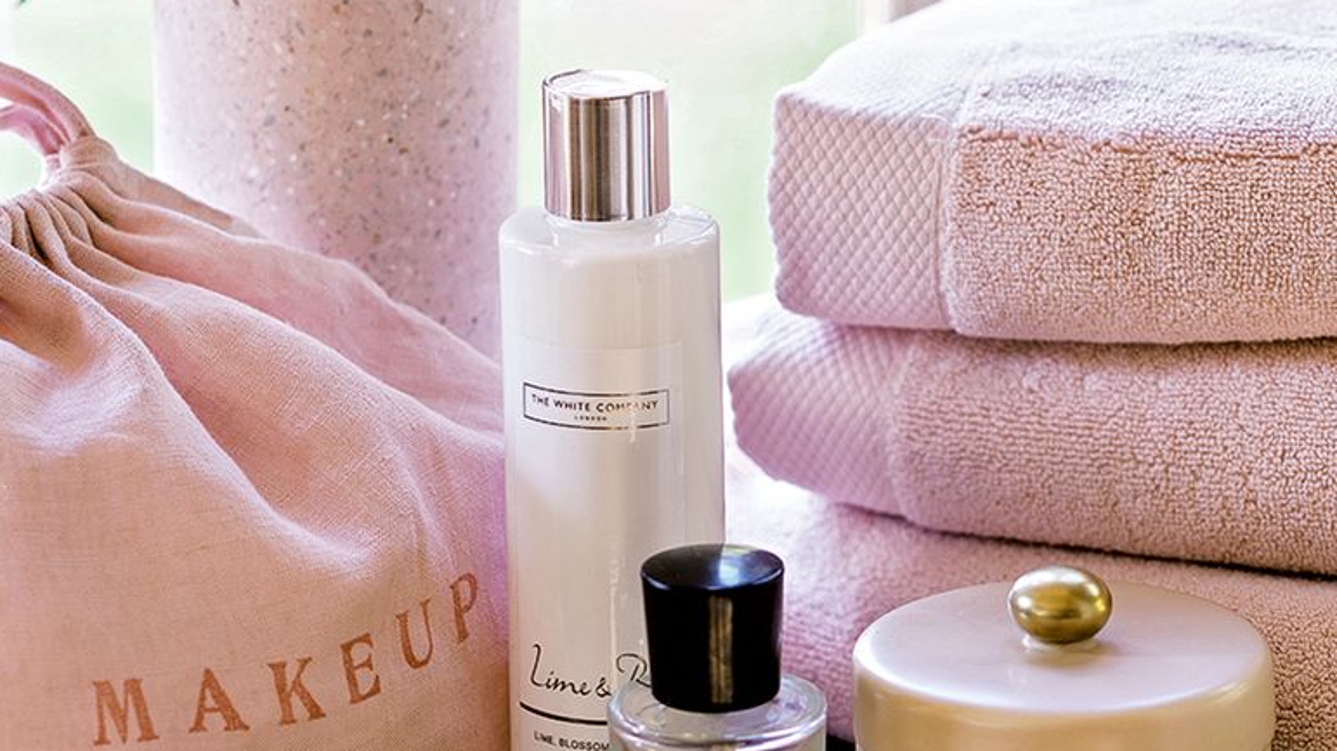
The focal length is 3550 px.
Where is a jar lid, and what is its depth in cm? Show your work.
Position in the image: (1063, 692)
Opposite edges: (854, 692), (1271, 698)
Size in the image = √((1271 - 854)² + (698 - 692)²) = 417 px
True size ≈ 9.3 cm
Depth = focal length · true size / size in the image = 3550 · 9.3 / 417 = 79.2 cm
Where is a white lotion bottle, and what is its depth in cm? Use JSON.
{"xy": [599, 453], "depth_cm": 84.0}
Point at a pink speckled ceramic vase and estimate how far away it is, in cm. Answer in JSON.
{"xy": [344, 52], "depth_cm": 93.0}
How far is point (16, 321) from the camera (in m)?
0.861
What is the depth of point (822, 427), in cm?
93.8
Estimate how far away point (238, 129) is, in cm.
94.1
